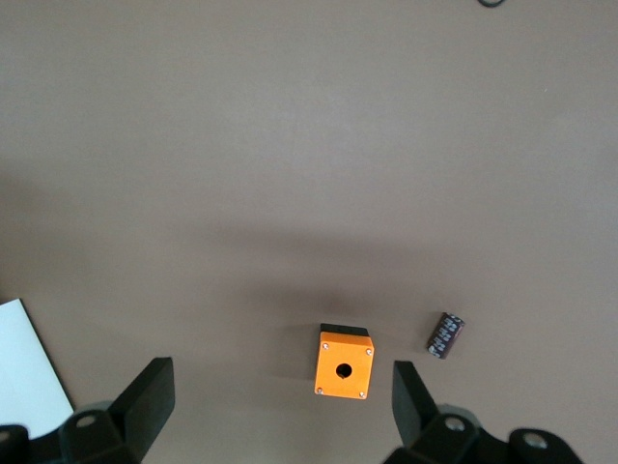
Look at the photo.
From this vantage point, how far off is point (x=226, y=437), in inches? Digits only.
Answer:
23.2
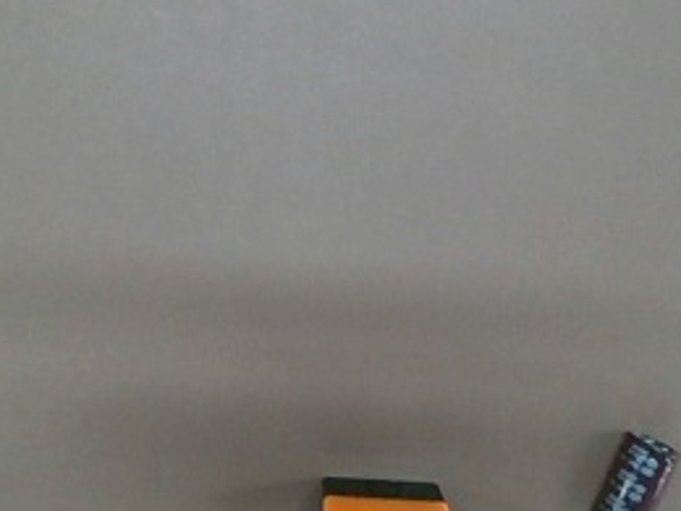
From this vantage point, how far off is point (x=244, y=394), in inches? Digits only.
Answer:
23.9
